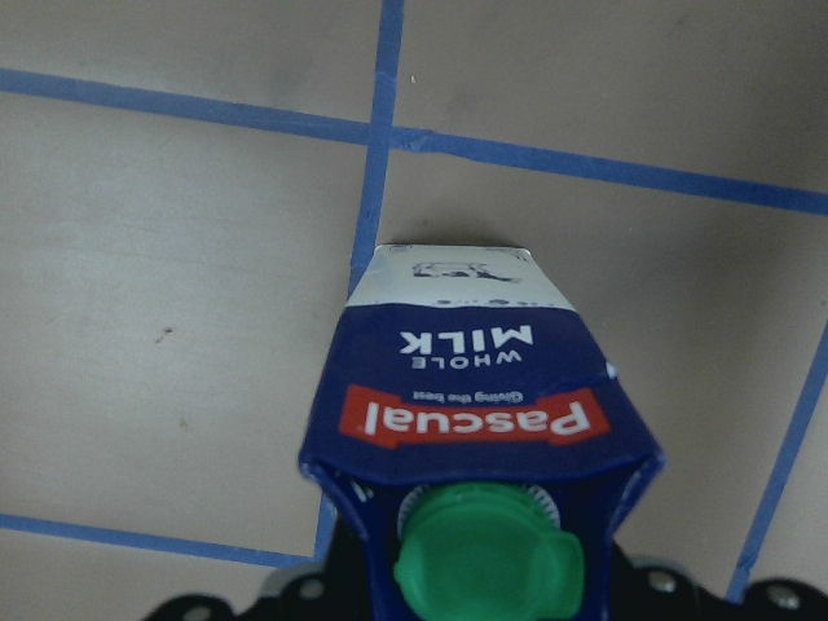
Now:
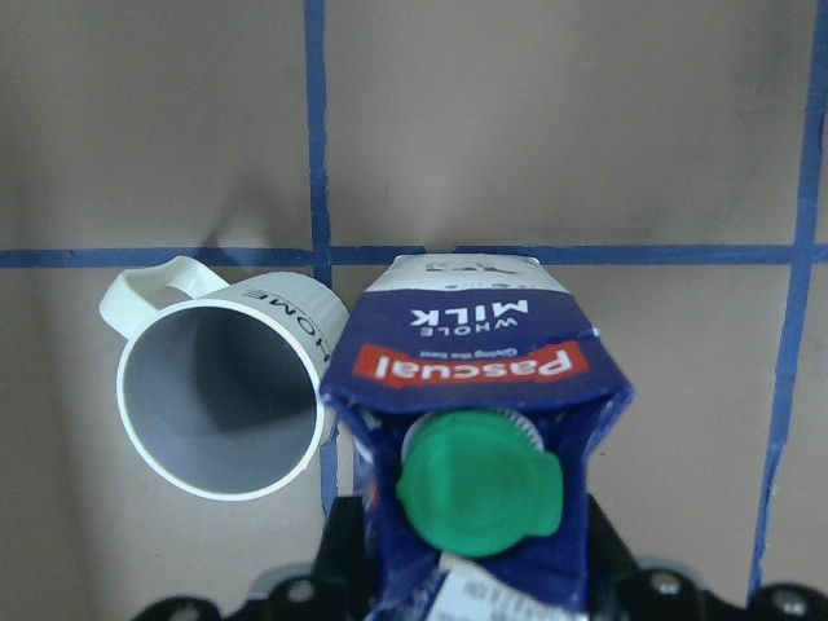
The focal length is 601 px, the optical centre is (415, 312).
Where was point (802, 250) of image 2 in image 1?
[379, 130]
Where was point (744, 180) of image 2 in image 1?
[316, 39]
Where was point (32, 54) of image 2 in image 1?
out of view
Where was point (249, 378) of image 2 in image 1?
out of view
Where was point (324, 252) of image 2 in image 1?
out of view
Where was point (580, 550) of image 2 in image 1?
moved
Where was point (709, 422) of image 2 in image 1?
[281, 311]
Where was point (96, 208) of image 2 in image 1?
out of view
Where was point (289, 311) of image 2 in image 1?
out of view
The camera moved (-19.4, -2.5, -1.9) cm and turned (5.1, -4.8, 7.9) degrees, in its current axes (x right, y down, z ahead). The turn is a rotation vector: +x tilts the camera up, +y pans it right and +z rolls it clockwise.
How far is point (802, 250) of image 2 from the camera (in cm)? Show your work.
Same point in image 1: (379, 130)
Lens distortion: small
Corrected for the turn = (379, 130) rotated by (-5.1, 4.8, -7.9) degrees = (409, 190)
Parallax in x = 409 − 802 = -393 px
Pixels from centre = 409 − 415 = -6 px
Depth = (focal length × move right − pixels from centre × move ahead) / parallax = (601 × (-19.4) − (-6) × (-1.9)) / (-393) = (-11659.4 − 11.4) / (-393) = -11670.8 / (-393) = 29.7 cm
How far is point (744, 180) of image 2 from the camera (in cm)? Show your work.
Same point in image 1: (316, 39)
Lens distortion: small
Corrected for the turn = (316, 39) rotated by (-5.1, 4.8, -7.9) degrees = (338, 116)
Parallax in x = 338 − 744 = -406 px
Pixels from centre = 338 − 415 = -77 px
Depth = (focal length × move right − pixels from centre × move ahead) / parallax = (601 × (-19.4) − (-77) × (-1.9)) / (-406) = (-11659.4 − 146.3) / (-406) = -11805.7 / (-406) = 29.1 cm
